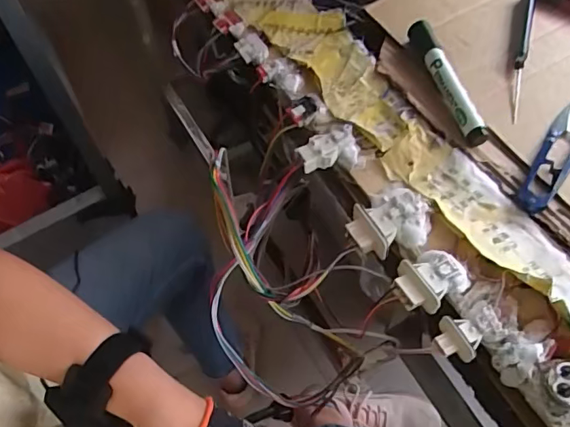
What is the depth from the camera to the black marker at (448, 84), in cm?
42.4
